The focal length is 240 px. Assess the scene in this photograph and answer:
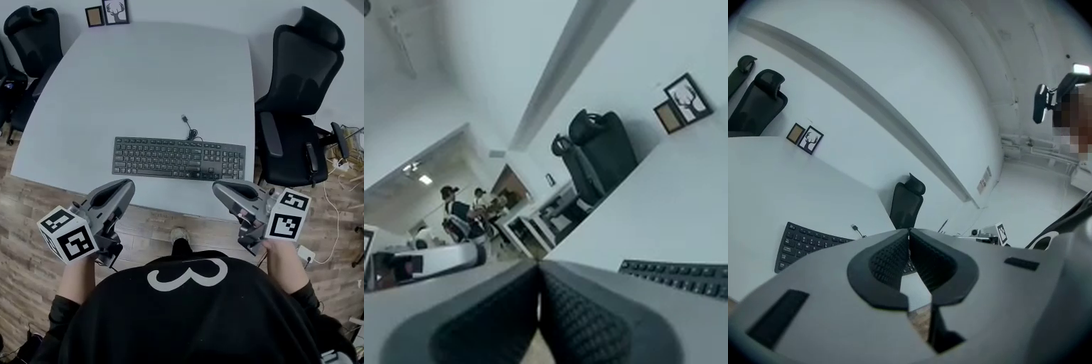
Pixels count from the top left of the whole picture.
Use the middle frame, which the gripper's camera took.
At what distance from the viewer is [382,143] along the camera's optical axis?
2605 millimetres

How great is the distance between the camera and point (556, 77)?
1.484m

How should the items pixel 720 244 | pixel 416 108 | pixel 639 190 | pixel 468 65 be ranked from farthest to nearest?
pixel 416 108
pixel 468 65
pixel 639 190
pixel 720 244

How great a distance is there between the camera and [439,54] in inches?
105.51

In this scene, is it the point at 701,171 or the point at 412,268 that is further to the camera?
the point at 701,171

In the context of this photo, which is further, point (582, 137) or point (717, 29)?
point (582, 137)

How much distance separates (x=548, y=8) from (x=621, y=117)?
2.312ft

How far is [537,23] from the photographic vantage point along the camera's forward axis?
1.080 metres

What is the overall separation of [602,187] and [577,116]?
519 millimetres

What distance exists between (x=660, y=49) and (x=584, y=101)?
664 millimetres

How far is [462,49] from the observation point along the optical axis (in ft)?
6.692

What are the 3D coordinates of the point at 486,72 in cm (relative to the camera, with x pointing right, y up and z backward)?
(-52.2, 93.7, -194.9)

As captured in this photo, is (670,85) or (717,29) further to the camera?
(670,85)

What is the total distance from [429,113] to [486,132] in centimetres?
76.4

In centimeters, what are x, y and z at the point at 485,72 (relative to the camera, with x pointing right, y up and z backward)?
(-54.6, 95.2, -198.1)

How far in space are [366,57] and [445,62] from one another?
37.10 inches

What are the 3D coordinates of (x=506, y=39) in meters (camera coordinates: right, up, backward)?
(-0.264, 0.906, -1.397)

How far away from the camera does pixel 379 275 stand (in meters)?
0.258

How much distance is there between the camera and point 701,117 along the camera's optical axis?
89.8 cm

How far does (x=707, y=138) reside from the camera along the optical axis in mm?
691

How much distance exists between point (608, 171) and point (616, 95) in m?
0.462

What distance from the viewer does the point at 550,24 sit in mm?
1025

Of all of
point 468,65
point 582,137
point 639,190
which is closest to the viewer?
point 639,190
